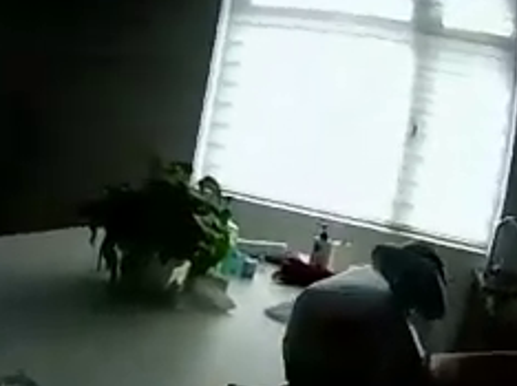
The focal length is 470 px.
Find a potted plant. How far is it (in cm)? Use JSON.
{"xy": [166, 228], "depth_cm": 112.3}
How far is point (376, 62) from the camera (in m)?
2.352
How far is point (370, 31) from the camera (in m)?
2.357
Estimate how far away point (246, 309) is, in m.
1.186
